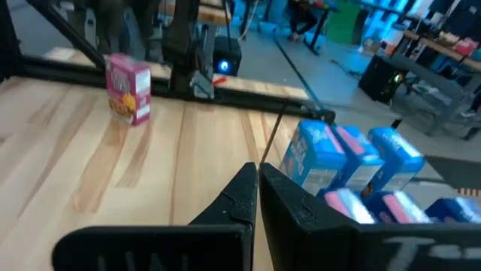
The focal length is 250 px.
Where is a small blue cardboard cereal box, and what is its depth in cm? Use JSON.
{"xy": [314, 157], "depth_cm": 28.4}
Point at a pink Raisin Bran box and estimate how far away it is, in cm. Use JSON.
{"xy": [128, 71], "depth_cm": 43.1}
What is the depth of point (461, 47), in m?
2.66
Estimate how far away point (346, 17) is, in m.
4.50
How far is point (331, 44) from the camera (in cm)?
476.2
